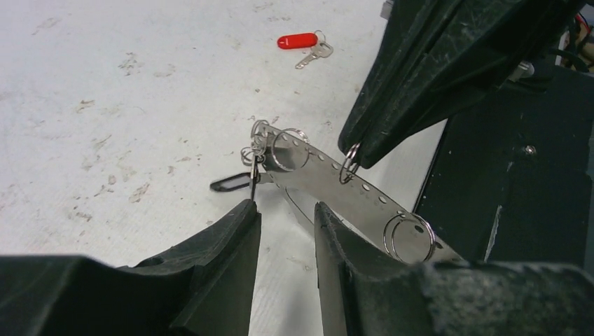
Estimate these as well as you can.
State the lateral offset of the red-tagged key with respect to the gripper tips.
1.3 centimeters to the right
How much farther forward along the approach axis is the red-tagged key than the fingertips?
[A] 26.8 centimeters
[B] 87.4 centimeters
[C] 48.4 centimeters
A
